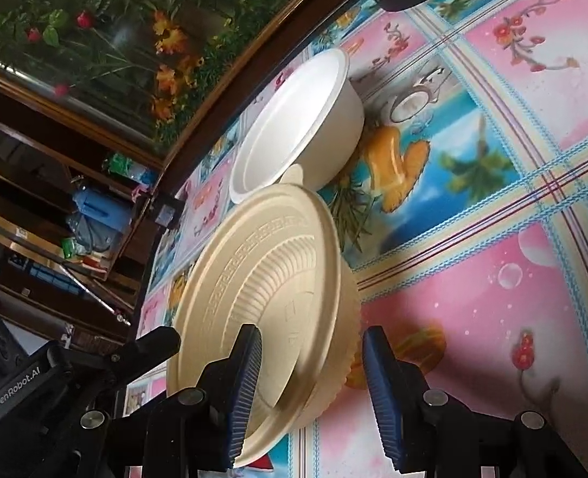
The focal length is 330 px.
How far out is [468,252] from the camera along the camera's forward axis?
121mm

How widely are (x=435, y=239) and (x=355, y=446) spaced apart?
0.319 feet

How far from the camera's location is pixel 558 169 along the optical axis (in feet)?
0.325

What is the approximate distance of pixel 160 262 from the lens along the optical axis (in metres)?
0.558

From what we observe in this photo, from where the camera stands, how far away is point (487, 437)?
0.186ft

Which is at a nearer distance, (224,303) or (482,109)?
(482,109)

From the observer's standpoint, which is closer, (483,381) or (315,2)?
(483,381)

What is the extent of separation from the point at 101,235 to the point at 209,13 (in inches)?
51.90

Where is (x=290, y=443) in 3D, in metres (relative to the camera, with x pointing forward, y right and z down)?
(0.151, -0.003, 0.106)

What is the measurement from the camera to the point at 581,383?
0.215ft

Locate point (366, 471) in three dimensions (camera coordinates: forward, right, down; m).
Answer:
(0.111, 0.029, 0.095)

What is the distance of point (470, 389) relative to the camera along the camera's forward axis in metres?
0.096

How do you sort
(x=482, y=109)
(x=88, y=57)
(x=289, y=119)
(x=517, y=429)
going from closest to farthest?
(x=517, y=429), (x=482, y=109), (x=289, y=119), (x=88, y=57)

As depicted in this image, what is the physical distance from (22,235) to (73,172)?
0.612m

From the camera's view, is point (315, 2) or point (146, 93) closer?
point (315, 2)

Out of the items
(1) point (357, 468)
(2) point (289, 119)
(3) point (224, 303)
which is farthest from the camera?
(2) point (289, 119)

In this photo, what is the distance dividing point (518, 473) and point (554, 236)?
84 millimetres

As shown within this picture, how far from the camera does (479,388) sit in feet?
0.307

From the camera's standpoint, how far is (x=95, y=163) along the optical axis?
1.416m

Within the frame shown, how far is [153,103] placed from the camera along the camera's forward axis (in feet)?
4.093

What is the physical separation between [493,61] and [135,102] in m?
1.439

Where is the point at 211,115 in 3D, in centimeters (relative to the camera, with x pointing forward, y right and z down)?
(121.9, -32.2, -48.3)
